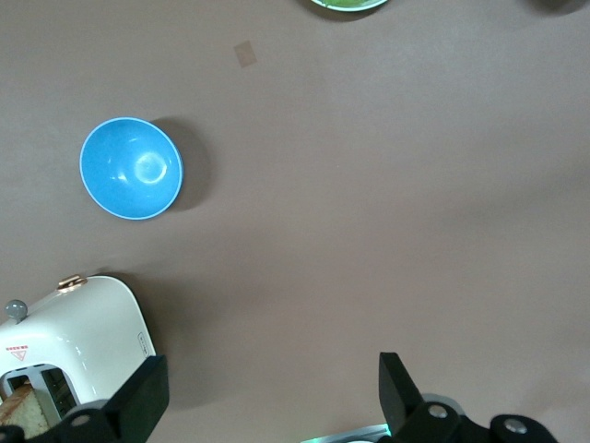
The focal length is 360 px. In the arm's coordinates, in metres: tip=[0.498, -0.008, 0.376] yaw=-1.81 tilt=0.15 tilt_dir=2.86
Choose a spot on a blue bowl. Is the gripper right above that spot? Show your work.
Blue bowl: pixel (130, 161)
Where the gripper would land: (292, 205)
Offset right in the picture: about -0.230 m
Offset up in the picture: about 0.072 m
Picture right, in the arm's axes = (cos(yaw), sin(yaw)) = (cos(-1.81), sin(-1.81)) = (-0.237, -0.972)
Picture up, in the arm's axes = (-sin(yaw), cos(yaw)) = (0.972, -0.237)
Move = offset right * picture right + offset up * picture up = -0.230 * (-0.237, -0.972) + 0.072 * (0.972, -0.237) = (0.124, 0.206) m
Target = tip + move = (0.498, -0.008) + (0.124, 0.206) = (0.622, 0.198) m
Distance to move = sqrt(0.124^2 + 0.206^2) = 0.240 m
Lined up (within 0.02 m)? 0.240 >= 0.02, so no
